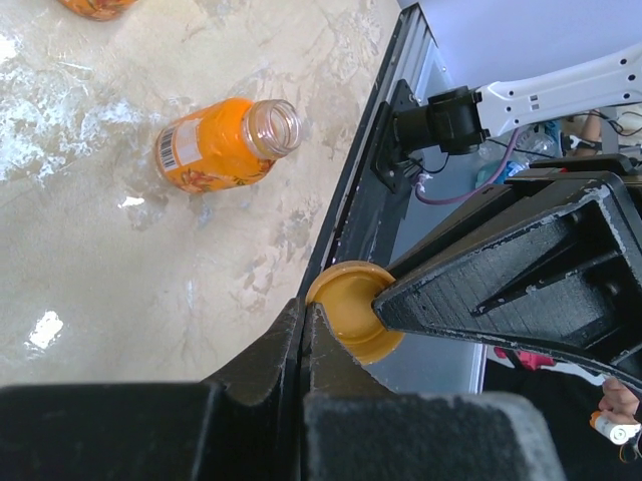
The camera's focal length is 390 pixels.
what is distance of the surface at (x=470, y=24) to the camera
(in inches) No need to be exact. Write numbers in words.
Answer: Twenty-nine inches.
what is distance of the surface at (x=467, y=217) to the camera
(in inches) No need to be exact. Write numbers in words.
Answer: Six inches.
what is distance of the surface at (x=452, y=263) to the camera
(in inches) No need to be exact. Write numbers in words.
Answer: Five inches.
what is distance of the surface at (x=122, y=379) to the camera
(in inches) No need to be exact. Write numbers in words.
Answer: Eleven inches.
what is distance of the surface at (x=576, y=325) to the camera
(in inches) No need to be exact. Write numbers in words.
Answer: Six inches.
